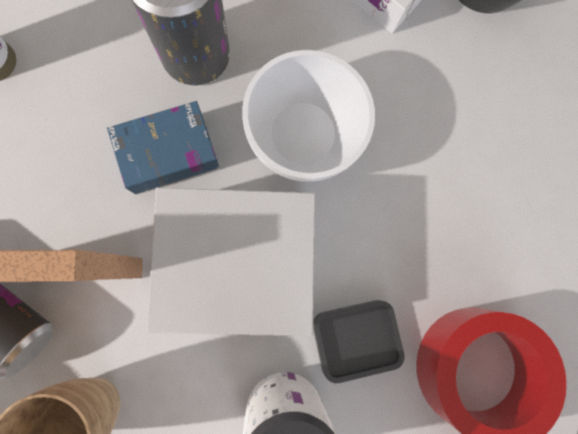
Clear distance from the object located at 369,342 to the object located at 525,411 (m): 0.016 metres
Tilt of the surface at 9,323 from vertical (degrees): 50 deg
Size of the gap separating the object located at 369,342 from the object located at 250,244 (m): 0.007 metres
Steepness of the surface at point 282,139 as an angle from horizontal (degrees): 0 deg
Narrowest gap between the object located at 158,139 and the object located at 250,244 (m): 0.017 metres
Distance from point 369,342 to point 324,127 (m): 0.202 metres
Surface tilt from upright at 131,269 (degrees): 0 deg
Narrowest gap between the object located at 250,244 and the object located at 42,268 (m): 0.024 metres
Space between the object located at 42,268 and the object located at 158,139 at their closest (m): 0.058 metres
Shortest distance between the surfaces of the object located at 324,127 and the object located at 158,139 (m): 0.032 metres
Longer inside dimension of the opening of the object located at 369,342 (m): 0.064 metres
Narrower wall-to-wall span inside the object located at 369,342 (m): 0.051 metres
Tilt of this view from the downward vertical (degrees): 8 deg
